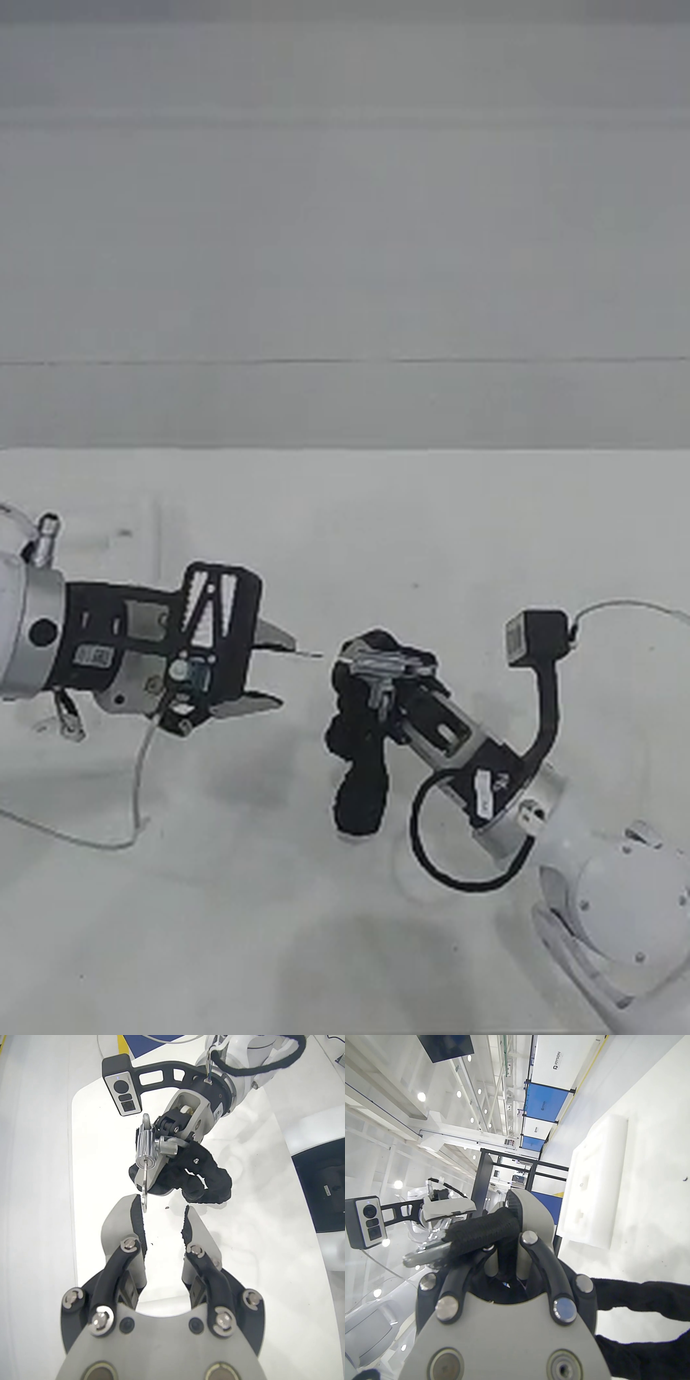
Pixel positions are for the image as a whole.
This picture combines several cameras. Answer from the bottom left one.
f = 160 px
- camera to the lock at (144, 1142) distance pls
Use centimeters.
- The depth is 14.6 cm.
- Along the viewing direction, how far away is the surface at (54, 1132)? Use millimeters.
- I'd estimate 1495 mm.
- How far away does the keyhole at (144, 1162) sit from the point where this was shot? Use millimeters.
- About 149 mm from the camera.
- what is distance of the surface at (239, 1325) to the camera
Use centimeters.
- 6.2 cm or so.
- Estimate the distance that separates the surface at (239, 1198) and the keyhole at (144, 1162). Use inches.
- ~11.0 in
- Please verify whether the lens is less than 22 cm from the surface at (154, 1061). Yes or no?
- no
